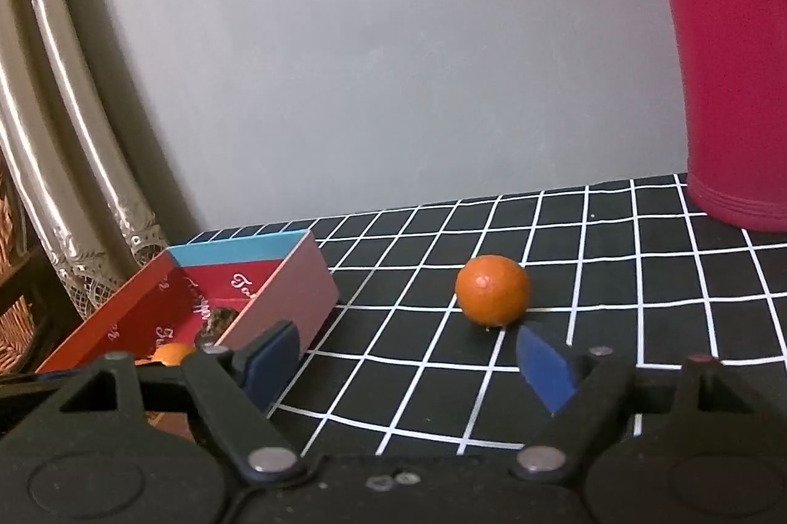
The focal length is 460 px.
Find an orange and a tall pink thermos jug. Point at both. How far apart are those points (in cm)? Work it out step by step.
Orange: at (491, 284), depth ≈ 23.7 cm
Tall pink thermos jug: at (757, 0), depth ≈ 17.6 cm
Offset in the image plane ≈ 21.9 cm
Depth offset = 23.7 − 17.6 = 6.1 cm
Straight-line distance = √(offset in the image plane² + depth offset²) = √(21.9² + 6.1²) = 22.7 cm
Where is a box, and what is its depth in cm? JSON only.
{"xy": [263, 298], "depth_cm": 25.4}
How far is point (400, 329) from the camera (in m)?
0.282
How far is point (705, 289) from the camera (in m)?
0.218
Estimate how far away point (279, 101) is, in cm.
48.9
